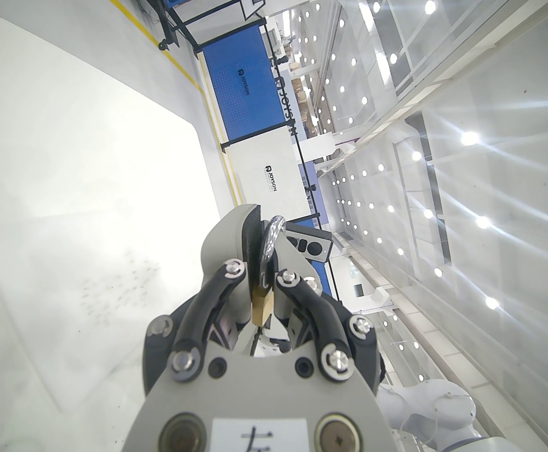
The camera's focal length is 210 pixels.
Seen from the camera, the spot at pixel (160, 36) lies at a depth of 195.3 cm.
The spot at pixel (442, 230) has a depth from the camera of 516.0 cm.
The spot at pixel (128, 168) and the spot at pixel (98, 252) sit about 16.1 cm from each other.
Seen from the camera, the spot at pixel (128, 168) lies at a depth of 34.7 cm.
When the spot at pixel (234, 90) and the spot at pixel (135, 310) are compared by distance to the camera, the closer is the spot at pixel (135, 310).
